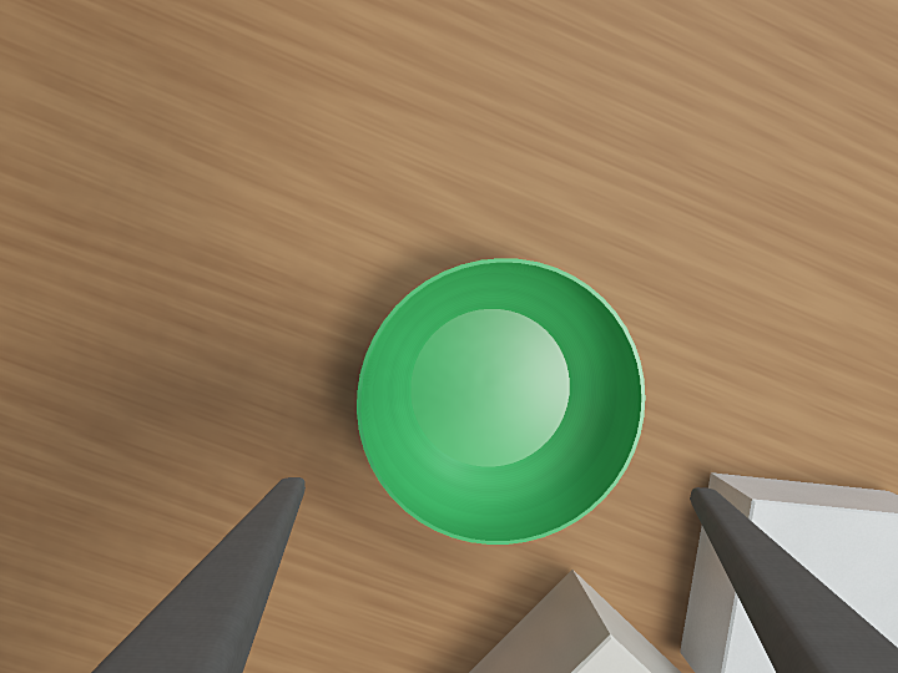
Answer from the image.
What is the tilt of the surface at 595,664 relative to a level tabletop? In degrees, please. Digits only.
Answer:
1
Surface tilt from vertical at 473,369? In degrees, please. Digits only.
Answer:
90
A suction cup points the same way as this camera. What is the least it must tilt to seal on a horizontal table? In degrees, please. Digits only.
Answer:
7
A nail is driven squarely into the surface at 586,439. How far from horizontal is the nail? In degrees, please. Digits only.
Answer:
42
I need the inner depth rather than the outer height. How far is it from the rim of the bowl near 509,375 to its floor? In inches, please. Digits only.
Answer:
1
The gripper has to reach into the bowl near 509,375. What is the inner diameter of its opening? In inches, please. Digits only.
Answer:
4
